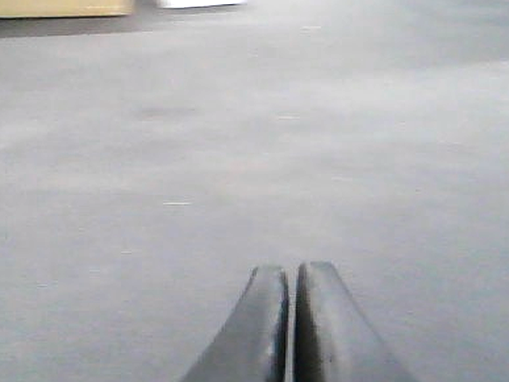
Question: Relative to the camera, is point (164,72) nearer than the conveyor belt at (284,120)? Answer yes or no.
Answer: no

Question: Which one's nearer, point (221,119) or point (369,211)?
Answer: point (369,211)

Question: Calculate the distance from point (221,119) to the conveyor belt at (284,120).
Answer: 2.6 inches

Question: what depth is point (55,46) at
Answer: 37.0 inches

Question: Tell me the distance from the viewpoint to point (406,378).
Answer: 3.2 inches

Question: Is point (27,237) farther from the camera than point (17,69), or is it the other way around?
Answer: point (17,69)

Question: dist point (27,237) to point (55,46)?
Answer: 21.0 inches

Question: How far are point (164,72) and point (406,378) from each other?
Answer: 30.8 inches

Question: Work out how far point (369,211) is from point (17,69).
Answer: 21.5 inches

